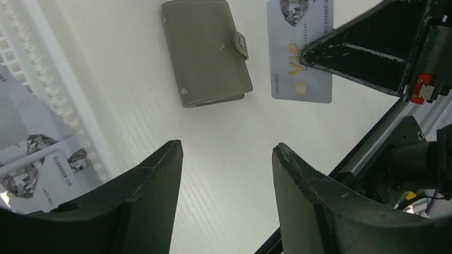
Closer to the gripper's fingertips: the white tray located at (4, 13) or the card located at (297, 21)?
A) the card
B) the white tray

A) the card

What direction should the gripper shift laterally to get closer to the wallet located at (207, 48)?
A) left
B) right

A) left

